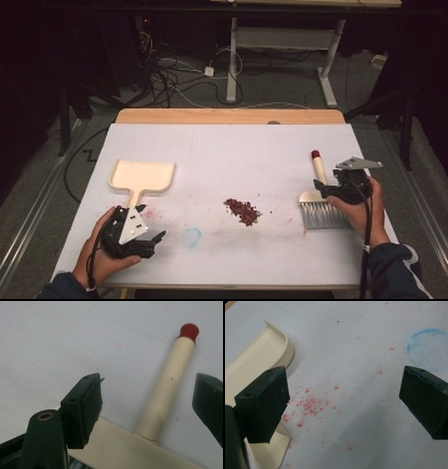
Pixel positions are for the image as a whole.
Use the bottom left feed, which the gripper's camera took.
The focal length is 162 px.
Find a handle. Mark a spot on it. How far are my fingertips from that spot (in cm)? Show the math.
Where the fingertips would meet: pixel (147, 389), depth ≈ 11.2 cm
Handle: pixel (167, 391), depth ≈ 15.4 cm
Forward = object depth - fingertip depth = 15.4 - 11.2 = 4.2 cm
Right of the fingertips ≈ 2.2 cm
Down from the fingertips ≈ 0.5 cm
Distance = √(forward² + right² + down²) = √(4.2² + 2.2² + 0.5²) = 4.8 cm
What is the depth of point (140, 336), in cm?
20.1
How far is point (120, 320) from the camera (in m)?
0.213
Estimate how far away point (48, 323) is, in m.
0.200
